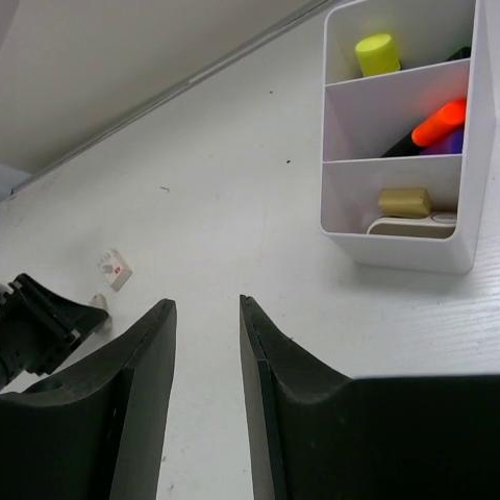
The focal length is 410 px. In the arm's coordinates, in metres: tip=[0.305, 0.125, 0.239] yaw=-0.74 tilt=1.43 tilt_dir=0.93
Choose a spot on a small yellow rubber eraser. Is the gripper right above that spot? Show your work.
Small yellow rubber eraser: pixel (413, 202)
Spot straight below the gripper: (392, 396)
Gap right in the image ≈ 0.057 m
Gap up in the image ≈ 0.117 m
Image right, in the arm's axes = (cos(yaw), sin(yaw)) = (cos(-0.74), sin(-0.74)) = (0.738, -0.674)
Image up, in the arm's axes = (-sin(yaw), cos(yaw)) = (0.674, 0.738)
Move = gap right · image right + gap up · image up = 0.057 · (0.738, -0.674) + 0.117 · (0.674, 0.738) = (0.121, 0.048) m
Goal = tip + move = (0.305, 0.125) + (0.121, 0.048) = (0.426, 0.173) m
Length of the move = √(0.121² + 0.048²) = 0.130 m
Lined up (within 0.02 m)? 0.130 ≥ 0.02, so no
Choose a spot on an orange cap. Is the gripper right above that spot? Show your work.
Orange cap: pixel (450, 117)
Spot straight below the gripper: (392, 396)
Gap right in the image ≈ 0.096 m
Gap up in the image ≈ 0.146 m
Image right, in the arm's axes = (cos(yaw), sin(yaw)) = (cos(-0.74), sin(-0.74)) = (0.738, -0.674)
Image up, in the arm's axes = (-sin(yaw), cos(yaw)) = (0.674, 0.738)
Move = gap right · image right + gap up · image up = 0.096 · (0.738, -0.674) + 0.146 · (0.674, 0.738) = (0.169, 0.043) m
Goal = tip + move = (0.305, 0.125) + (0.169, 0.043) = (0.474, 0.168) m
Length of the move = √(0.169² + 0.043²) = 0.174 m
Lined up (within 0.02 m)? 0.174 ≥ 0.02, so no
